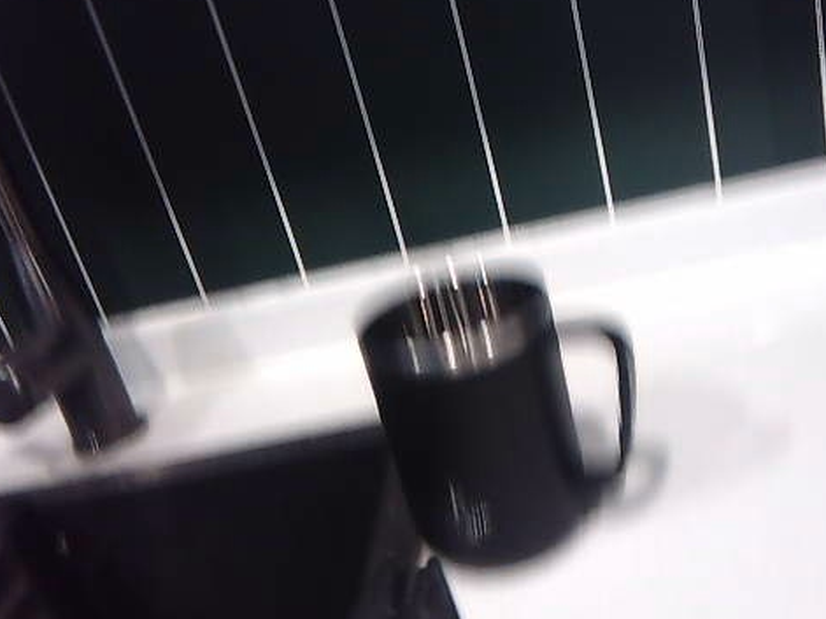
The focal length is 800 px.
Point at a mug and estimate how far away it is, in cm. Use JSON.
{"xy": [463, 365], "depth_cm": 31.2}
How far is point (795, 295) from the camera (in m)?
0.515
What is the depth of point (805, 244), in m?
0.567
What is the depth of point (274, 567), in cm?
41.9
